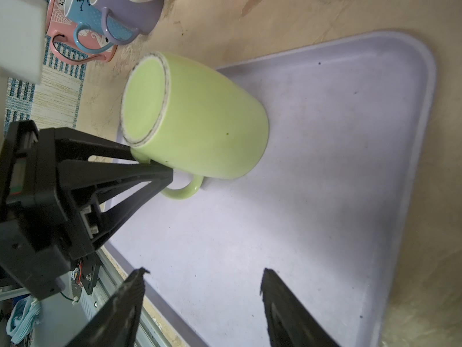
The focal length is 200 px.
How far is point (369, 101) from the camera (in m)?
0.13
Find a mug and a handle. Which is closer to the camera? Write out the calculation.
Mug: pixel (195, 123), depth ~ 12.2 cm
Handle: pixel (106, 12), depth ~ 28.9 cm
Depths: 12.2 < 28.9
Closer: mug
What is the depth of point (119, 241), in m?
0.33
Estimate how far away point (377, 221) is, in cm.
11.9
